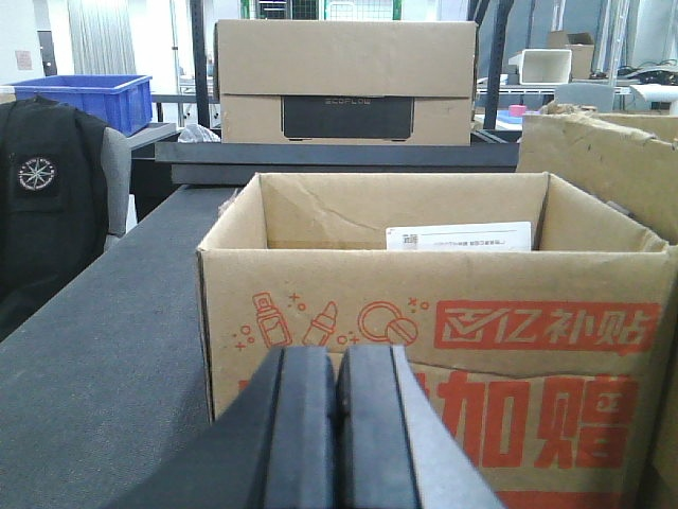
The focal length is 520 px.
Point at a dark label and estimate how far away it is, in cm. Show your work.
Pixel: (348, 120)
Edge pixels: (283, 117), (412, 118)
Size in pixels = √((412 - 283)² + (118 - 117)²) = 129 px
Physical size ≈ 26.0 cm
Depth = focal length × physical size / size in pixels = 520 × 26.0 / 129 = 104.8 cm
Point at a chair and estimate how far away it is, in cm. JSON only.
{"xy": [53, 203], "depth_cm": 98.4}
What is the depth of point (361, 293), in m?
0.225
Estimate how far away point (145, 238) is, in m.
0.732
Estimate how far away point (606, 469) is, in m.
0.256
